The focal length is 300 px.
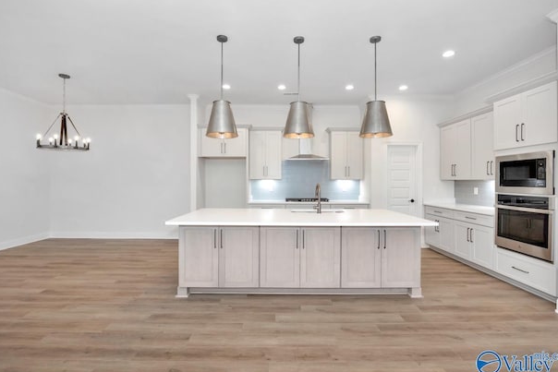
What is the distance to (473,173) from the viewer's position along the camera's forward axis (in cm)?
474

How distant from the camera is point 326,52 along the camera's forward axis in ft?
12.5

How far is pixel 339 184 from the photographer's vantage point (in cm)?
640

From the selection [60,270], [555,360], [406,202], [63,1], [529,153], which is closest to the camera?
[555,360]

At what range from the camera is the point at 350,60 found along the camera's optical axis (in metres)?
4.08

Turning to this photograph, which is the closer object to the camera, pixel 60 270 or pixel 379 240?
pixel 379 240

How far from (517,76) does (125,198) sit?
7299 mm

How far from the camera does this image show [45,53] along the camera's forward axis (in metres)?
3.85

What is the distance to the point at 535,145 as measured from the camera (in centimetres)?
329

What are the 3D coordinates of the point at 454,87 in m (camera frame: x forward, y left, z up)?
(5.18, -3.03, 1.71)

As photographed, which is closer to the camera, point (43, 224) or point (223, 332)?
point (223, 332)

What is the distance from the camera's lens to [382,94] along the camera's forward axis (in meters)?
5.53

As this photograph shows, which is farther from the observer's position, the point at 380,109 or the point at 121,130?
the point at 121,130

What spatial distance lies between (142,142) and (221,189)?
6.50 feet

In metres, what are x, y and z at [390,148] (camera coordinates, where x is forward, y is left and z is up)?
(5.68, -2.12, 0.72)

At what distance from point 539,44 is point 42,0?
17.8 ft

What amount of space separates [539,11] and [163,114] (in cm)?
615

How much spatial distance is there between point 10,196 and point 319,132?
6.07 meters

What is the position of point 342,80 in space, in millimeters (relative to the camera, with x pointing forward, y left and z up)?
(4865, -1032, 1718)

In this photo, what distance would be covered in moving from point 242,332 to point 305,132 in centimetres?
207

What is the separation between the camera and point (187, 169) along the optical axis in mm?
6418

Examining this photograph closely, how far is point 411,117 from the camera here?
5634 millimetres

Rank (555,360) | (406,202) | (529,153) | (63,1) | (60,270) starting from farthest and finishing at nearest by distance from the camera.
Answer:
(406,202) → (60,270) → (529,153) → (63,1) → (555,360)
